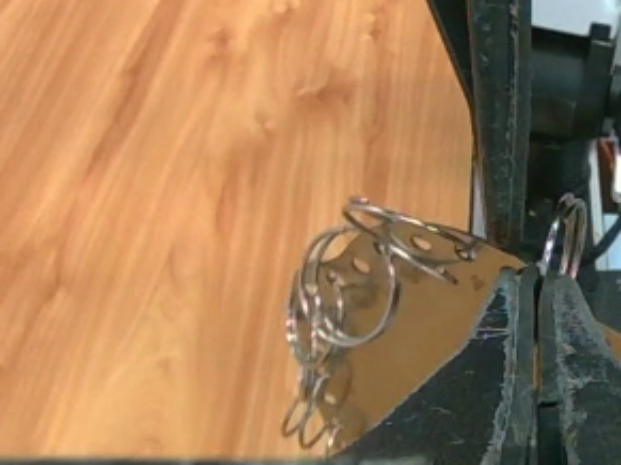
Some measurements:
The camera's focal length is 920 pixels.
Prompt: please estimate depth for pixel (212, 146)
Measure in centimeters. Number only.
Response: 68

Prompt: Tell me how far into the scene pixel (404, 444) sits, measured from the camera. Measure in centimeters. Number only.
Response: 8

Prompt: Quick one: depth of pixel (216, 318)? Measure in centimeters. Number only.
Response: 59

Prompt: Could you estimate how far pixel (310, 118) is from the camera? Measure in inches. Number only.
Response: 27

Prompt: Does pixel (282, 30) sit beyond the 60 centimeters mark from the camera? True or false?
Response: True.

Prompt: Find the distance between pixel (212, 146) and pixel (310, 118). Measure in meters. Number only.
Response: 0.07

